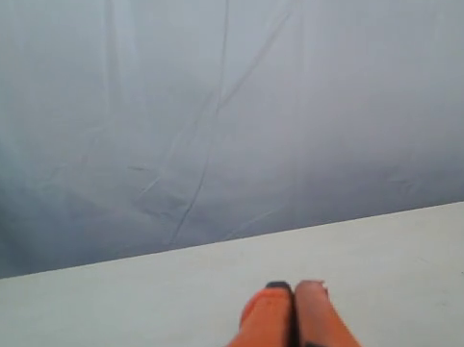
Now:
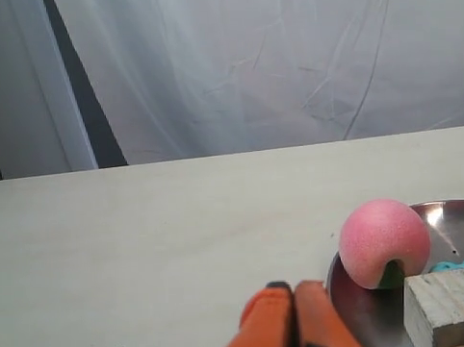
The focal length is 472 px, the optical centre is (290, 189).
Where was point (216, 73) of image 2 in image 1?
[36, 173]
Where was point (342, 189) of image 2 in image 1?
[170, 318]
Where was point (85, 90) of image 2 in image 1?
out of view
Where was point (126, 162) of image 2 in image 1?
out of view
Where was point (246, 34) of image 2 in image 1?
[71, 137]
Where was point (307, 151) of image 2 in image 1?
[137, 264]
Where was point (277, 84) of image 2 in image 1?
[107, 183]
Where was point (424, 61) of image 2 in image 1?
[250, 163]
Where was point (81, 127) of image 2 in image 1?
out of view
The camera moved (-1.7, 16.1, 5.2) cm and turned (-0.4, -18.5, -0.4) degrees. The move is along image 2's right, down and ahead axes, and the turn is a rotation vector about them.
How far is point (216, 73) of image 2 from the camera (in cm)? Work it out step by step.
In image 1: (36, 173)
Lens distortion: small
Corrected for the turn = (36, 173) rotated by (0.4, 18.5, 0.4) degrees = (209, 170)
Shift in y = 170 - 73 = 97 px
Pixels from centre = 170 - 189 = -19 px
Depth = (focal length * move down - pixels from centre * move ahead) / shift = (472 * 16.1 - (-19) * 5.2) / 97 = (7599.2 - (-98.8)) / 97 = 7698 / 97 = 79.4 cm
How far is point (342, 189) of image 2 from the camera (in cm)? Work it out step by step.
In image 1: (170, 318)
Lens distortion: small
Corrected for the turn = (170, 318) rotated by (0.4, 18.5, 0.4) degrees = (324, 311)
Shift in y = 311 - 189 = 122 px
Pixels from centre = 311 - 189 = 122 px
Depth = (focal length * move down - pixels from centre * move ahead) / shift = (472 * 16.1 - 122 * 5.2) / 122 = (7599.2 - 634.4) / 122 = 6964.8 / 122 = 57.1 cm
